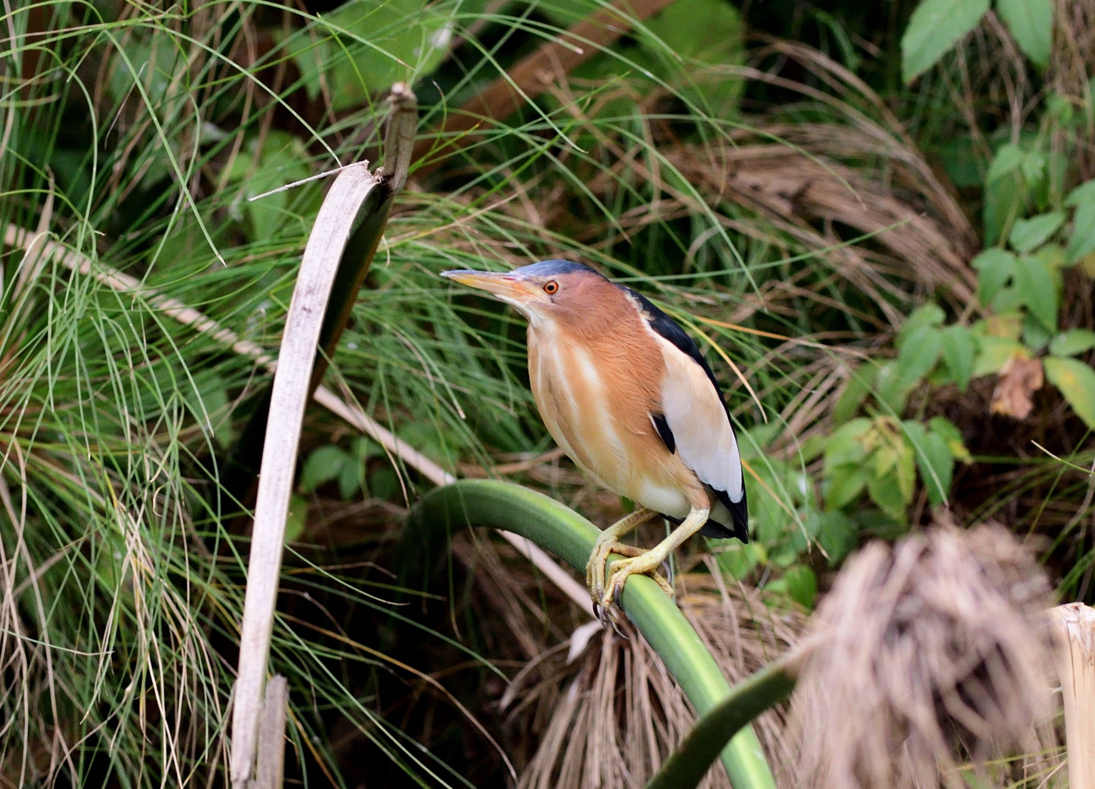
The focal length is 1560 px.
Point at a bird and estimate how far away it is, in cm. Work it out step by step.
Position in the image: (625, 411)
Endpoints: (546, 263), (694, 533)
Size in pixels = sqrt((694 - 546)**2 + (533 - 263)**2) = 308 px
True size ~ 16.5 cm
Depth = focal length * true size / size in pixels = 1560 * 16.5 / 308 = 83.6 cm
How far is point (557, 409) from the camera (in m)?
0.830
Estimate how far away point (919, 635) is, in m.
0.536
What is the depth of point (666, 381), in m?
0.840
